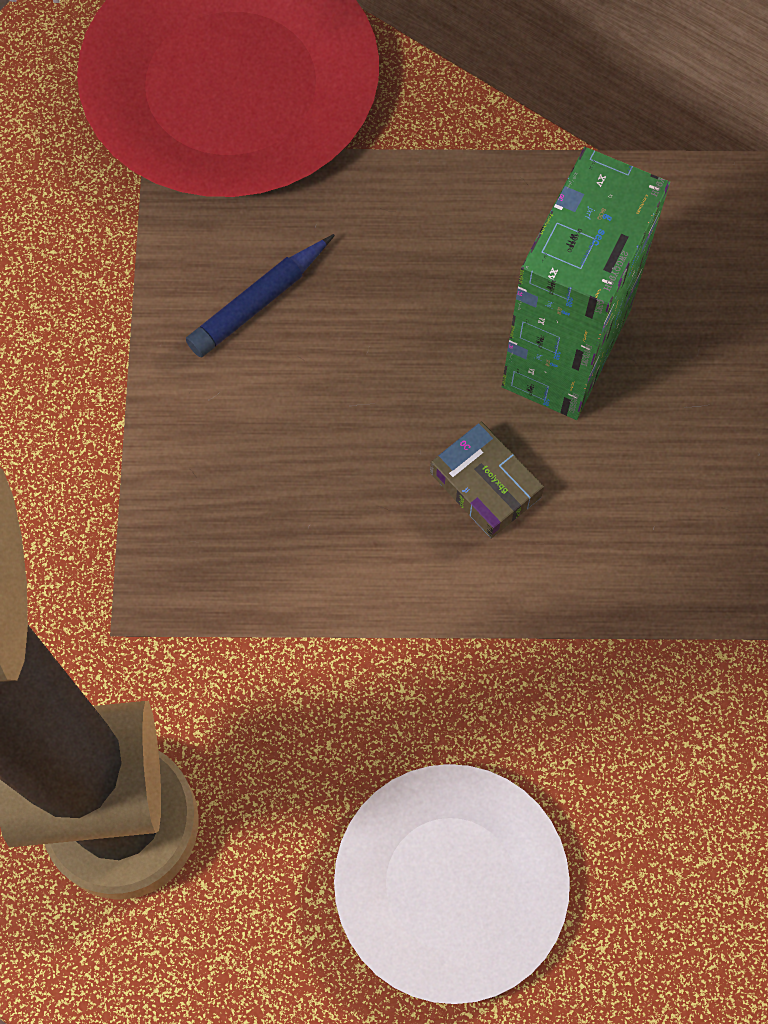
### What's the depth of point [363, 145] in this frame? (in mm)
Around 1230mm.

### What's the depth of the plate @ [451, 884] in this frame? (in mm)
Around 1029mm.

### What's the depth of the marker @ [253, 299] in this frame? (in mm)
Around 1162mm.

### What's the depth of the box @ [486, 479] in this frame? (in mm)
Around 1107mm.

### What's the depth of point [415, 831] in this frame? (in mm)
Around 1040mm.

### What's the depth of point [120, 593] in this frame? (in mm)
Around 1101mm.

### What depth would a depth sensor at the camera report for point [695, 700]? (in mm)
Looks like 1076mm.

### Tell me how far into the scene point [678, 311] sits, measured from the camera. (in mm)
That's 1179mm.

